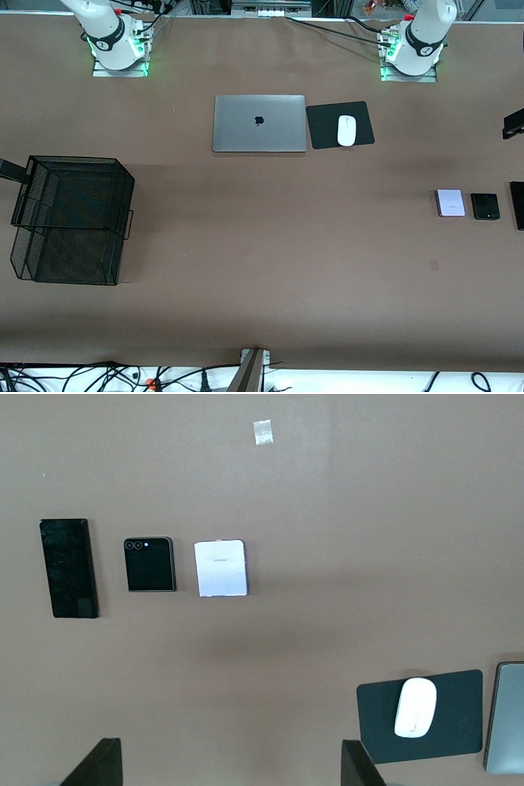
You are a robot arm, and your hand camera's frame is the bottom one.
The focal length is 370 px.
[INFO] the lilac phone seen at (220, 568) vertical displacement from end effector boresight, wrist camera: 0.086 m up
[INFO] forward reach from the gripper tips to the lilac phone seen at (220, 568): 0.413 m
[INFO] sideways move to the lilac phone seen at (220, 568): 0.044 m to the left
